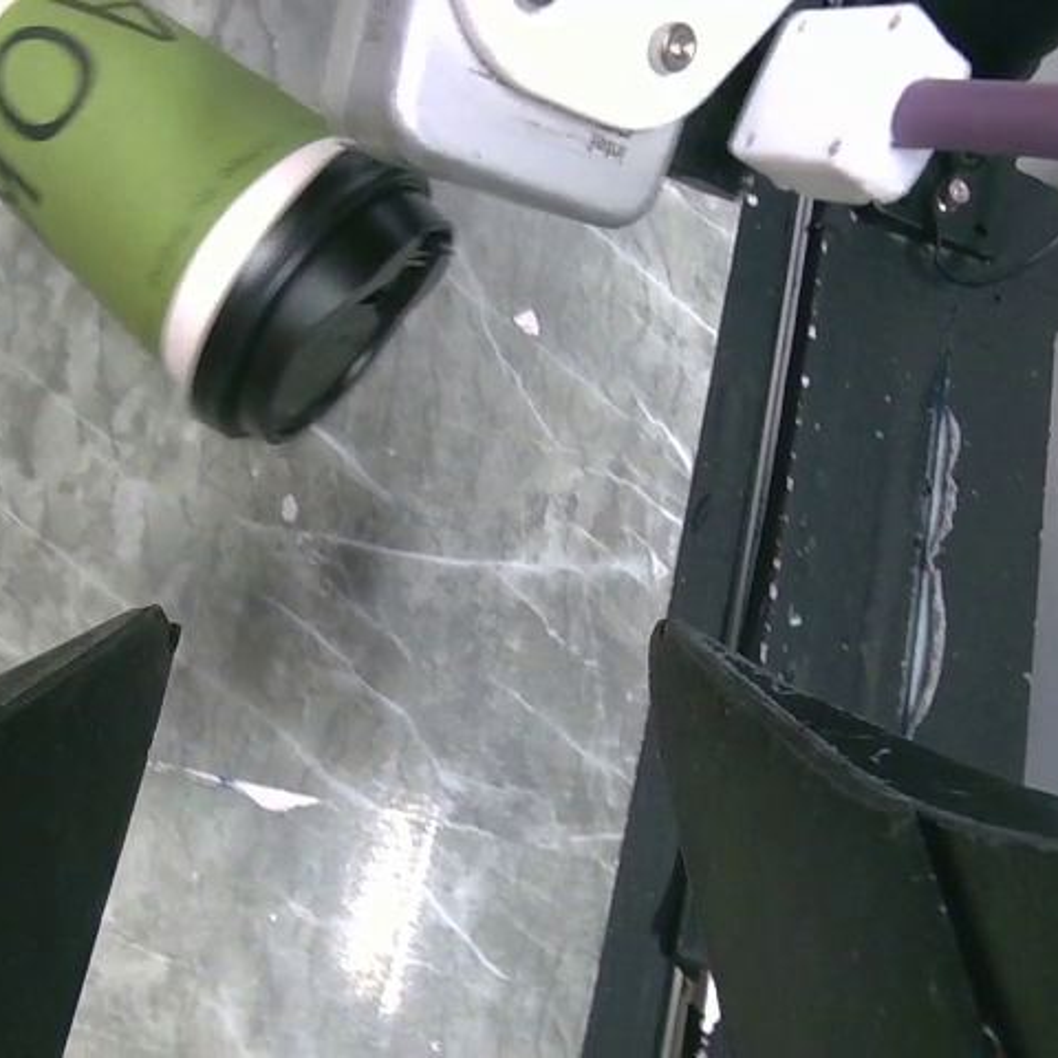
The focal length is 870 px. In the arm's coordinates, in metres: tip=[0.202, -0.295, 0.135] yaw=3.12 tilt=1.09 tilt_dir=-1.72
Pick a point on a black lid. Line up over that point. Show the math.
Black lid: at (322, 292)
Where the gripper would land: (328, 666)
Offset right in the picture ≈ -0.014 m
Offset up in the picture ≈ 0.081 m
Picture right, in the arm's axes = (cos(yaw), sin(yaw)) = (cos(3.12), sin(3.12)) = (-1.000, 0.022)
Picture up, in the arm's axes = (-sin(yaw), cos(yaw)) = (-0.022, -1.000)
Move = offset right × picture right + offset up × picture up = -0.014 × (-1.000, 0.022) + 0.081 × (-0.022, -1.000) = (0.012, -0.081) m
Goal = tip + move = (0.202, -0.295) + (0.012, -0.081) = (0.214, -0.376) m
Distance to move = √(0.012² + (-0.081)²) = 0.082 m
Already lined up (within 0.02 m)? 0.082 ≥ 0.02, so no
